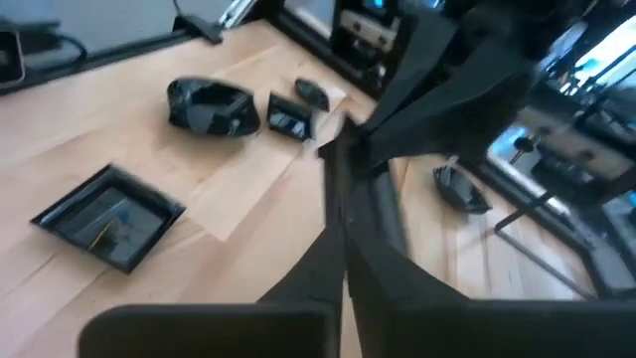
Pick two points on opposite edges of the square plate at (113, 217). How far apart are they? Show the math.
True size ~ 6.1 cm
Opposite edges: (87, 251), (130, 174)
Apparent size = sqrt((130 - 87)**2 + (251 - 174)**2) = 88 px
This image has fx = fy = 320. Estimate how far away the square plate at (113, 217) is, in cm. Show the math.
Depth = focal length * true size / apparent size = 320 * 6.1 / 88 = 22.2 cm
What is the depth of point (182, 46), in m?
0.389
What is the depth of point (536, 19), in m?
0.153
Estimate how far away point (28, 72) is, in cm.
25.1
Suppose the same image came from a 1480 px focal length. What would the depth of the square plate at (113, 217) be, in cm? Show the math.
Depth = focal length * true size / apparent size = 1480 * 6.1 / 88 = 102.6 cm
